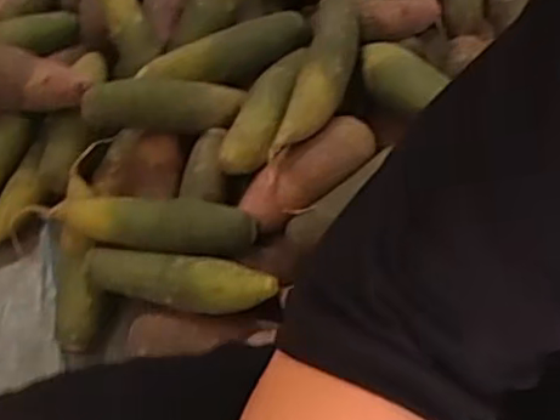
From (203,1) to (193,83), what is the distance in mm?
109

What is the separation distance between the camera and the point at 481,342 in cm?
24.6

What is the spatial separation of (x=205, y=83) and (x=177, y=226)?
0.608ft

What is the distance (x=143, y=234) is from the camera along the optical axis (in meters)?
0.747

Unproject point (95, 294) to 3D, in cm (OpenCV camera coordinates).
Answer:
(-19.3, 8.9, 74.7)

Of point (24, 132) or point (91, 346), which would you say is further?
point (24, 132)

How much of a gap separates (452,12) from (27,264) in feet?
2.127

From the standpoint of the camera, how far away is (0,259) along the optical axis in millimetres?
819

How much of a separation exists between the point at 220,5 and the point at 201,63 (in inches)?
3.42

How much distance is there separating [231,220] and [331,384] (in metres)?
0.520

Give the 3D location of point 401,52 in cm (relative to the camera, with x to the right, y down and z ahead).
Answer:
(13.3, -17.7, 86.2)

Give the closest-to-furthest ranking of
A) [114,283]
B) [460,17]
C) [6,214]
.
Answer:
1. [114,283]
2. [6,214]
3. [460,17]

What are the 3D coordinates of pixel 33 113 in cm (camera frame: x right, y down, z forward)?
(-29.5, -11.7, 84.8)

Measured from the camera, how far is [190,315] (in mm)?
730

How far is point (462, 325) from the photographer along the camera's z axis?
242mm

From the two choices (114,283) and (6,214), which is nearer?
(114,283)

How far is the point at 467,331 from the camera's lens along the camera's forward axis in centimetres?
24.3

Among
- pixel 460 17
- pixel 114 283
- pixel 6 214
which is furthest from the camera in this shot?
pixel 460 17

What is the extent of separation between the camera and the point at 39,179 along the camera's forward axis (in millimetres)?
817

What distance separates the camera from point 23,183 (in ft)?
2.670

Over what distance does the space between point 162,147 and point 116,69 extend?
149 millimetres

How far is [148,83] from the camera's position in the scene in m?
0.785
